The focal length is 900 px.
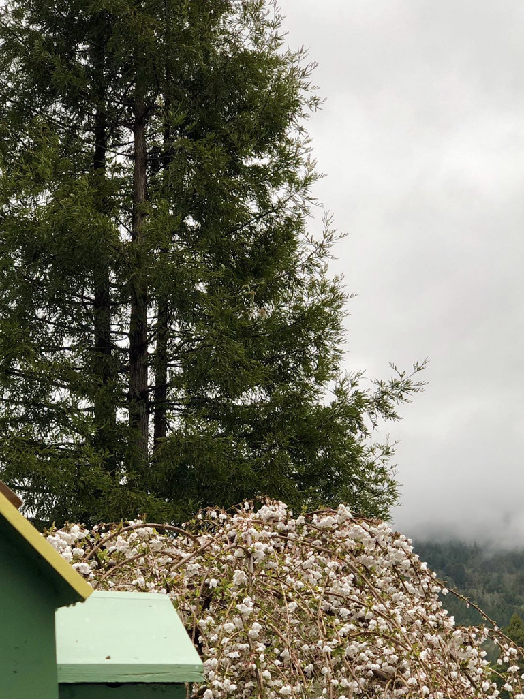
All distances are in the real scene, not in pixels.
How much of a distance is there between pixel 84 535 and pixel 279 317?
4.41 metres

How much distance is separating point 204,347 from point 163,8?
3657 millimetres

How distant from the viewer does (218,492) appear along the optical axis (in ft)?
26.7

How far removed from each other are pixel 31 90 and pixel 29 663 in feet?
27.4

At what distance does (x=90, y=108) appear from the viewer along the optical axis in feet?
32.2

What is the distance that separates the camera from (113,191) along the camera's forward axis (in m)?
8.91

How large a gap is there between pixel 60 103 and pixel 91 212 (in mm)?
2438

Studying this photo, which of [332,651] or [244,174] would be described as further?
[244,174]

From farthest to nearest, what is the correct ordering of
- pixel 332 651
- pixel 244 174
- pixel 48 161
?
pixel 244 174
pixel 48 161
pixel 332 651

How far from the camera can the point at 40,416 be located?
851cm

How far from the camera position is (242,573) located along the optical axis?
4.08 meters

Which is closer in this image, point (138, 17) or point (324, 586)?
point (324, 586)

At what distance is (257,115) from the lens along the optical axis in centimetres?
948

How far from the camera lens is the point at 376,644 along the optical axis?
398 centimetres

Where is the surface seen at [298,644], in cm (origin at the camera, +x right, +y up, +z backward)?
(16, -132, -396)

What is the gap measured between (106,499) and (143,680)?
488cm

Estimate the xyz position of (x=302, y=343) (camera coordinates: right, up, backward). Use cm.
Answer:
(40, 6, -893)

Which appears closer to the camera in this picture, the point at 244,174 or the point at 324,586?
the point at 324,586

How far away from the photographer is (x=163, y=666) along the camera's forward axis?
9.05 ft

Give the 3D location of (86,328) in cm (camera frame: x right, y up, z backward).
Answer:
(-180, 21, -917)

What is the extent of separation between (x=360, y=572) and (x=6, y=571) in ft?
8.10

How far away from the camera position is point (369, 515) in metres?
8.55

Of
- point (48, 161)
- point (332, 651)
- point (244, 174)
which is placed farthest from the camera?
point (244, 174)
